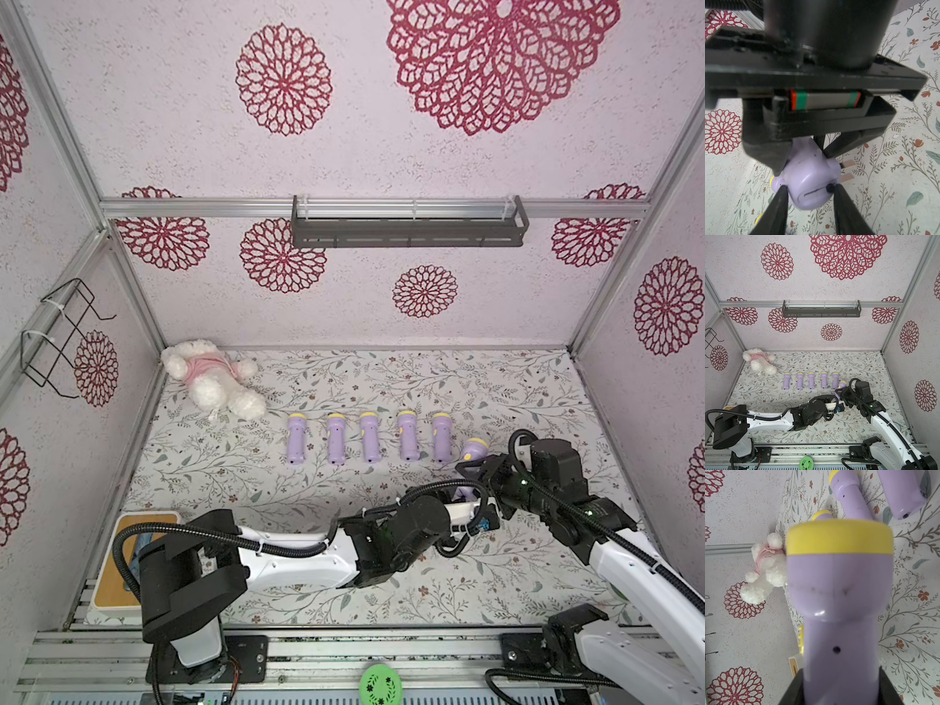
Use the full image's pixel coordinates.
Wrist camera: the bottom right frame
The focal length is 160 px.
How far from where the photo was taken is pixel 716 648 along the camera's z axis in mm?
720

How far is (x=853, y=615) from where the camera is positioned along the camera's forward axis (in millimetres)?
62

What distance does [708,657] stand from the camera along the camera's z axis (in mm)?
703

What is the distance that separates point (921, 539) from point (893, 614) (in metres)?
0.11

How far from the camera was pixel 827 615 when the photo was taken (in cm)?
6.4

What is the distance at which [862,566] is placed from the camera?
6.0cm

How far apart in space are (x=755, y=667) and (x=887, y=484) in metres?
0.80

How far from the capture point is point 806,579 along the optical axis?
0.07 meters

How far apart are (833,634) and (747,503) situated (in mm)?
711

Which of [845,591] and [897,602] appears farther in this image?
[897,602]

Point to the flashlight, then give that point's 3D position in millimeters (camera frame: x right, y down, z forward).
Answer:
(841,585), at (7, -1, 61)

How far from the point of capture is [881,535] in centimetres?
6.2

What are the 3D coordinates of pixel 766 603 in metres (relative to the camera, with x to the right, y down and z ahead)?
(-0.272, 0.074, 0.845)

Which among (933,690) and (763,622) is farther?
(763,622)

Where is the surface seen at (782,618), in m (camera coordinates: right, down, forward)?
(-0.193, 0.144, 0.850)

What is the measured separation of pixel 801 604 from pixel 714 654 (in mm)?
805

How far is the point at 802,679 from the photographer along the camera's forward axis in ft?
0.29

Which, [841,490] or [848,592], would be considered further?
[841,490]
